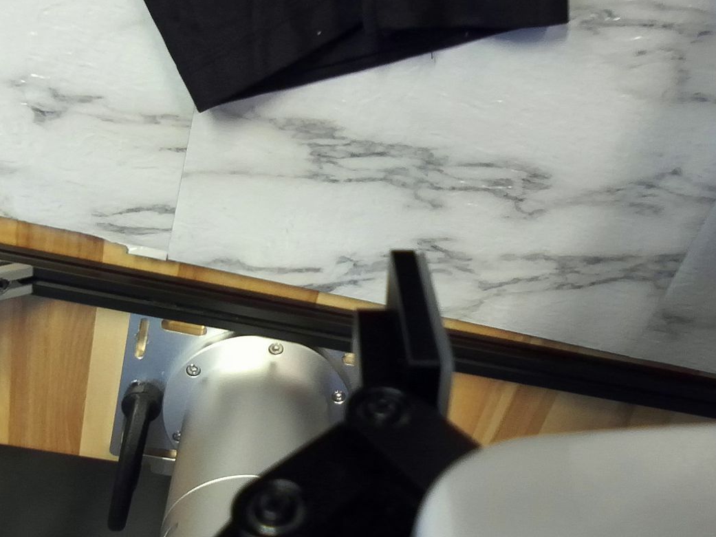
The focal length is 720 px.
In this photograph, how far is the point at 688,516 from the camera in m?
0.07

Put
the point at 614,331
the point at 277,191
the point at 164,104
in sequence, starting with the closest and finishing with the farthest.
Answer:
the point at 164,104 → the point at 277,191 → the point at 614,331

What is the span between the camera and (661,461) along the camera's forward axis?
0.08 m

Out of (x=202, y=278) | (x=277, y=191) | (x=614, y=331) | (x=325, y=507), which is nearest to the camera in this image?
(x=325, y=507)

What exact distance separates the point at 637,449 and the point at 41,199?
39.2 centimetres

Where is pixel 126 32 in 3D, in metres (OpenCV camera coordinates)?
(-0.119, -0.121, 0.366)

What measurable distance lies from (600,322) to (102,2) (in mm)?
352

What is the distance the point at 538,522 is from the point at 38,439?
495 mm

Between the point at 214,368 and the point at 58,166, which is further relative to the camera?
the point at 214,368

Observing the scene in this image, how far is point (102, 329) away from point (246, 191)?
0.446ft

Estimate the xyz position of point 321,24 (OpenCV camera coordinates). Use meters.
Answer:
(-0.019, -0.124, 0.367)

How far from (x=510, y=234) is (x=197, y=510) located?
0.24m

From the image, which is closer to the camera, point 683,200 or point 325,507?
point 325,507

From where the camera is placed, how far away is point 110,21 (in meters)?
0.36

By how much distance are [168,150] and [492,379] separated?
24.9 centimetres

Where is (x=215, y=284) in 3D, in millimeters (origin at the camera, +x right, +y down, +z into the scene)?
(-88, 10, 445)

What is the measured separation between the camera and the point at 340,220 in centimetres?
42.7

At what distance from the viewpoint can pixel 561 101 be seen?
15.88 inches

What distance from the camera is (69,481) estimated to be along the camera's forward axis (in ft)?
2.96

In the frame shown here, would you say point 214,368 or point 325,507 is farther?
point 214,368

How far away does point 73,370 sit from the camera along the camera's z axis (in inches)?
18.45

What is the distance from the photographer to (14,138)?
387 millimetres

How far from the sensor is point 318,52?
377 millimetres
